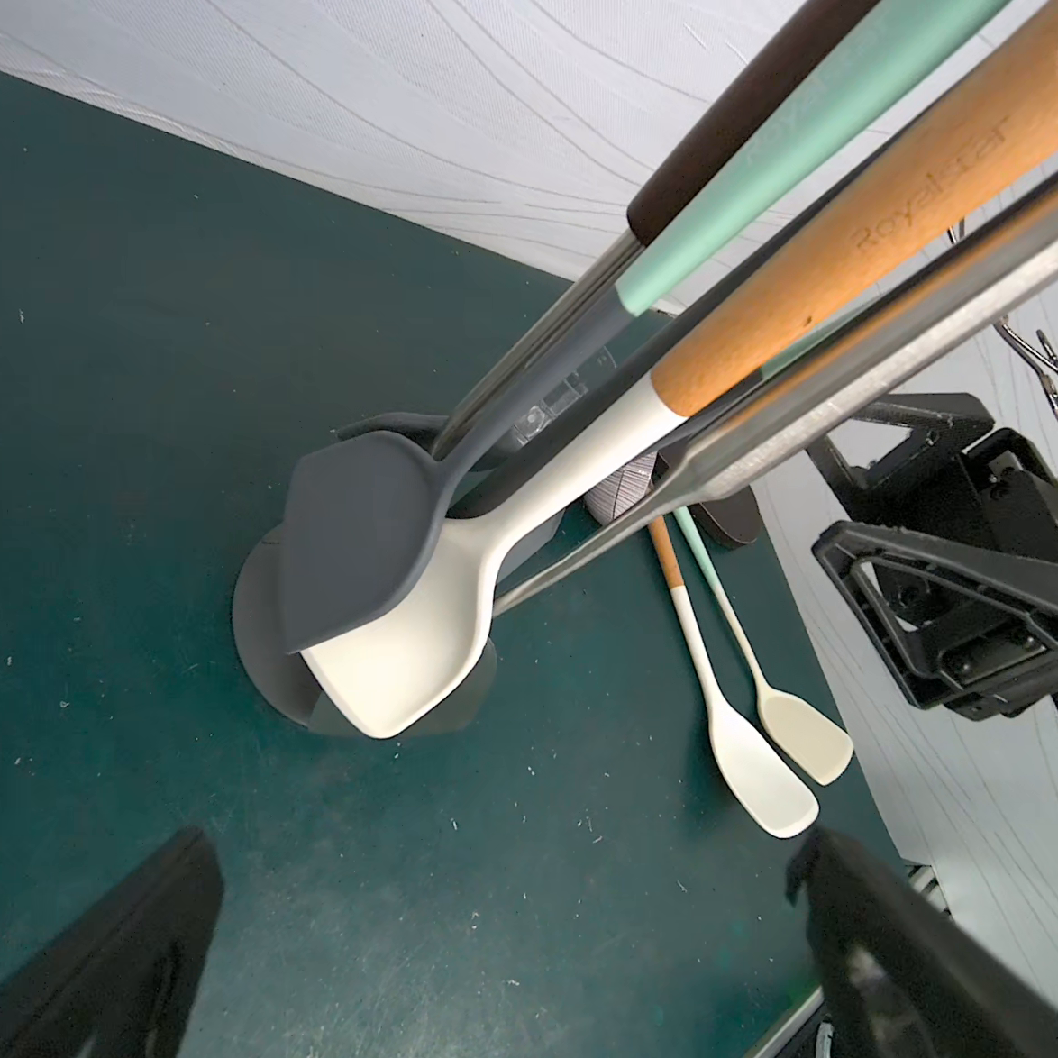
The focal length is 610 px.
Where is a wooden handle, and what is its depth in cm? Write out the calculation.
Location: (1016, 110)
Edge pixels: (909, 128), (970, 212)
Apparent size = sqrt((970 - 909)**2 + (212 - 128)**2) = 104 px
Actual size ~ 2.0 cm
Depth = focal length * actual size / apparent size = 610 * 2.0 / 104 = 11.7 cm
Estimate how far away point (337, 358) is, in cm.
47.3
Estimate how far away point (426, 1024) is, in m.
0.33
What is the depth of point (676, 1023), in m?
0.42
